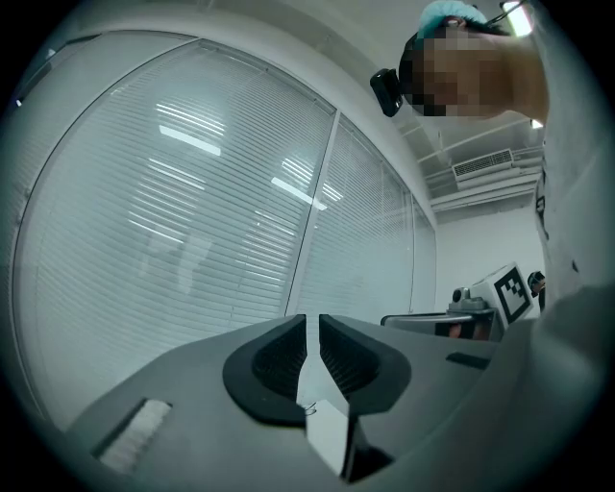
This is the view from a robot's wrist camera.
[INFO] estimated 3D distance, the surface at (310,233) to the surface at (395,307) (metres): 0.825
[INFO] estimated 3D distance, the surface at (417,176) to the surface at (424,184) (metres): 0.340
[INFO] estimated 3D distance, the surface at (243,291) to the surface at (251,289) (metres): 0.024
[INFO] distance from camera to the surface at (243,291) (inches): 16.0
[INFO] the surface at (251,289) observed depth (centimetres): 42.0
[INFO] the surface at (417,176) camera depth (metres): 1.601
